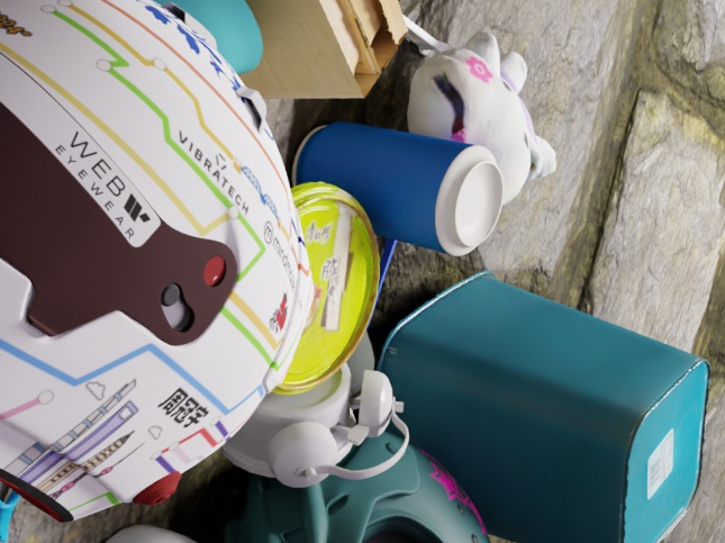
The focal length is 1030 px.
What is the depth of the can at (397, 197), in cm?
76.3
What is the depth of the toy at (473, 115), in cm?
84.9
